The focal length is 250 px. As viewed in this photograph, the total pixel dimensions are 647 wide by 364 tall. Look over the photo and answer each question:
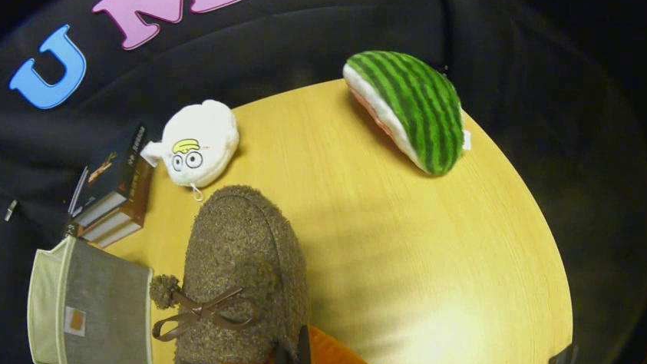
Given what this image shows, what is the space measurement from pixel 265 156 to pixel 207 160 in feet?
0.348

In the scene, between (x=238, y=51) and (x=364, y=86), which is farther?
(x=238, y=51)

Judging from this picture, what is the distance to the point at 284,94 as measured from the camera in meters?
0.603

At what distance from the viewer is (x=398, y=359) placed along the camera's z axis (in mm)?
211

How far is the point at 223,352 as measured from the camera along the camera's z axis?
0.080 meters

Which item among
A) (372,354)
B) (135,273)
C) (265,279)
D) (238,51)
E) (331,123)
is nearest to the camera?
(265,279)

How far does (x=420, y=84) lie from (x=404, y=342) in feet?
1.236

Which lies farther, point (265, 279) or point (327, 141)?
point (327, 141)

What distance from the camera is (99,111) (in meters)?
0.542

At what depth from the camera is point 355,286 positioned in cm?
27.7

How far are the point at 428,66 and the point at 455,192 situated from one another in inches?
8.79

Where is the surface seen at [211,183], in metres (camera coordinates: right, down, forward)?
(-0.209, -0.002, 0.444)

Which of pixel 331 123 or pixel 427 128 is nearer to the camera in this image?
pixel 427 128

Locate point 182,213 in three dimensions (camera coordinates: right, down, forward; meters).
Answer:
(-0.262, 0.058, 0.415)

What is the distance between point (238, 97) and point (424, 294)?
2.407 feet

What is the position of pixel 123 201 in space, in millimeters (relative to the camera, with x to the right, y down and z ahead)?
(-360, 21, 353)

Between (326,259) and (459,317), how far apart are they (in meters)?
0.193

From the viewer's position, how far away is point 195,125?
0.408 meters

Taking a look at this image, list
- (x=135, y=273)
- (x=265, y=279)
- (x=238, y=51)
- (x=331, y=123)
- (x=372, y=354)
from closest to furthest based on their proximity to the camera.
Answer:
(x=265, y=279) < (x=372, y=354) < (x=135, y=273) < (x=331, y=123) < (x=238, y=51)

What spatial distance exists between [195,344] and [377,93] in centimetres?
37.5

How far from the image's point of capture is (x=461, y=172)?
351 millimetres

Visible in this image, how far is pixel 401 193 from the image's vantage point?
348mm

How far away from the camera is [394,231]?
31.4 centimetres
